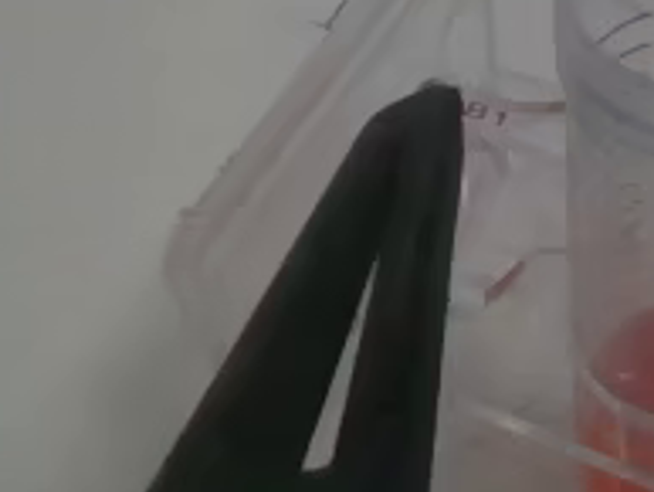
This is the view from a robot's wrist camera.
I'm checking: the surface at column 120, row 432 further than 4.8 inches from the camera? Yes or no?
yes
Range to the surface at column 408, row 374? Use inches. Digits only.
4.0
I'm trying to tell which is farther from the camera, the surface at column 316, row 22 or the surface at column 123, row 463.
surface at column 316, row 22
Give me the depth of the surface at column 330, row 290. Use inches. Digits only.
4.4
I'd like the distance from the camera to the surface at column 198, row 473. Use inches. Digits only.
3.7
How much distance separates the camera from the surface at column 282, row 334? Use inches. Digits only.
4.2
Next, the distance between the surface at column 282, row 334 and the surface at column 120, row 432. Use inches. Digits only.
5.0
